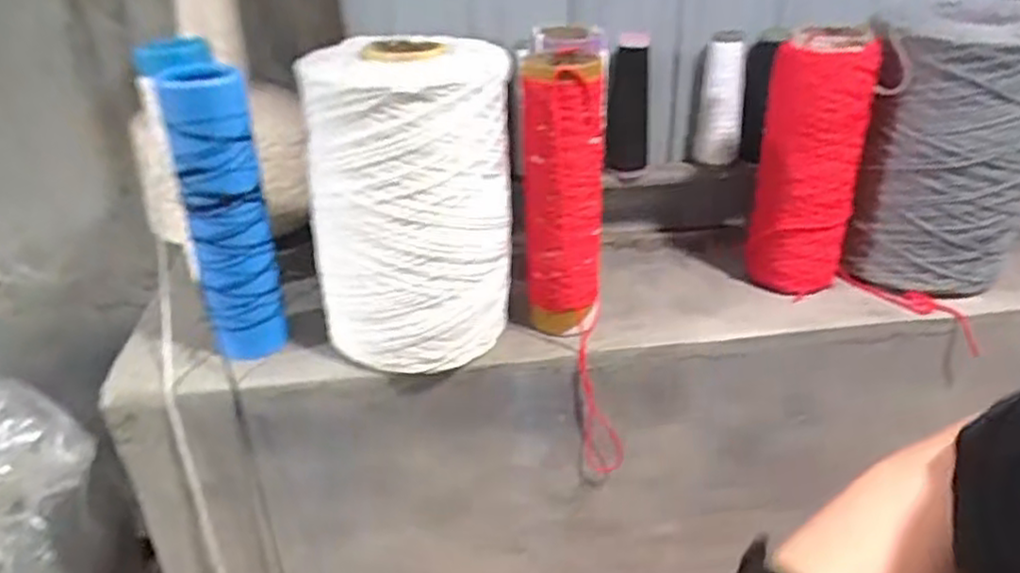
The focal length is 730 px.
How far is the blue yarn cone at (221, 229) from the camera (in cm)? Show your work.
Edges: (195, 64), (260, 359)
Actual size ≈ 29.8 cm
Size in the image = √((260 − 195)² + (359 − 64)²) = 302 px
Depth = focal length × actual size ÷ size in the image = 730 × 29.8 ÷ 302 = 72.0 cm
